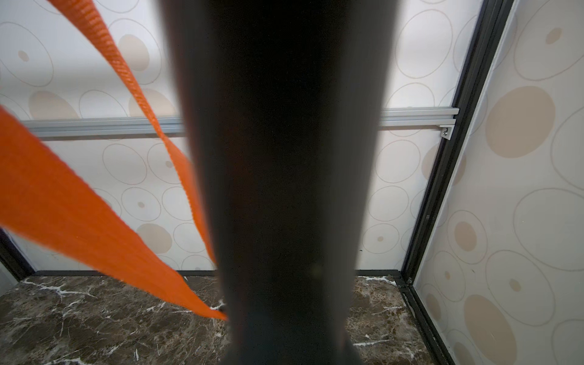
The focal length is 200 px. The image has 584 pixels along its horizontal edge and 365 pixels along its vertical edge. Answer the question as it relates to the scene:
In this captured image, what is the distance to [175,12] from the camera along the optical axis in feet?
0.194

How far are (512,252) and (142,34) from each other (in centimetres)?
75.3

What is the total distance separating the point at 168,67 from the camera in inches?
16.06

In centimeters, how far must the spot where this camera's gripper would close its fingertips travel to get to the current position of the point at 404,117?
44.3

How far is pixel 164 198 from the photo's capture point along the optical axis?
0.552m

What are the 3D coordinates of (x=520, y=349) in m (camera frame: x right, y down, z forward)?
(0.375, 0.257, 0.331)

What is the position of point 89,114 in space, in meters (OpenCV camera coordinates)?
(-0.448, -0.138, 0.452)

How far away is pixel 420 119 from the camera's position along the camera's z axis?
42.5 centimetres

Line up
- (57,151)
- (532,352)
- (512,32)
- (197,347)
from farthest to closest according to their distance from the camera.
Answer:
(57,151), (197,347), (512,32), (532,352)

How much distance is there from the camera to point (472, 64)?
1.236ft

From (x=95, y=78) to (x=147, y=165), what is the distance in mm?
191

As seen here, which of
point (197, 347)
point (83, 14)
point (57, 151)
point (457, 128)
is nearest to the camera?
point (83, 14)

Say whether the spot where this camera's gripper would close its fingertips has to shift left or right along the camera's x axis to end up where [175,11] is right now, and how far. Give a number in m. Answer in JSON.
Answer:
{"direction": "left", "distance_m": 0.034}

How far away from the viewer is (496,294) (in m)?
0.368

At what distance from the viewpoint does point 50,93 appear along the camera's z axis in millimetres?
432

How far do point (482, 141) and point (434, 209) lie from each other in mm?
180

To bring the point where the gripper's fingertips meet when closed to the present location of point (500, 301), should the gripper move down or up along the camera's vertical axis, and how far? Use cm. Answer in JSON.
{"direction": "down", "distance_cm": 15.0}

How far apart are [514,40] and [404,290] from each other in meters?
0.560

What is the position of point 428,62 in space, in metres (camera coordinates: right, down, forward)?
(0.271, -0.218, 0.400)

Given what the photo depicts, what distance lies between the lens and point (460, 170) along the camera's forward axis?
0.449 meters

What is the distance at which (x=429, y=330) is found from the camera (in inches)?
19.87

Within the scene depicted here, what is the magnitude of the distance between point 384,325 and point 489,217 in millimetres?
312

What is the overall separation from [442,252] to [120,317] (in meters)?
0.819

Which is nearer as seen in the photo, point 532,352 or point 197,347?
point 532,352

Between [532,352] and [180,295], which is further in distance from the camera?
[532,352]

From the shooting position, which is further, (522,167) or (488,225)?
(488,225)

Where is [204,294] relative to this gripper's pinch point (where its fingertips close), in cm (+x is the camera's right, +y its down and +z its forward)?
(-23.9, 24.0, 46.7)
